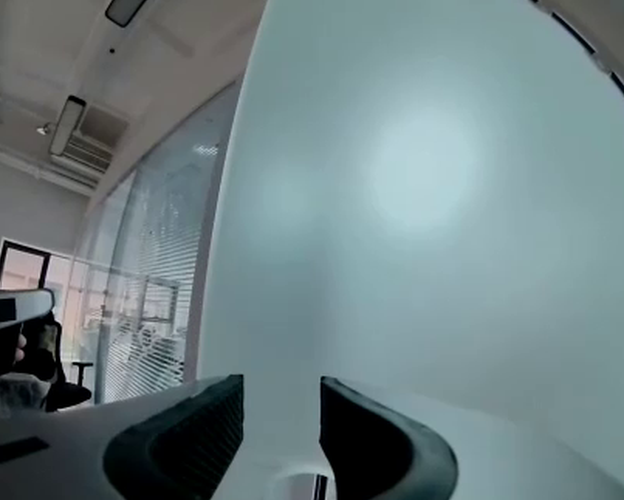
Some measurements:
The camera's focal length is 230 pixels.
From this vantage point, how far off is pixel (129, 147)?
Close to 2.103 m.
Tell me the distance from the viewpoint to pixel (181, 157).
Depth: 1.168 m.
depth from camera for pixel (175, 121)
Approximately 1.427 m.
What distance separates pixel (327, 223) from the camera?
0.598 m, roughly.
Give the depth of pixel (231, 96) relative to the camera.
It's about 1.073 m away.
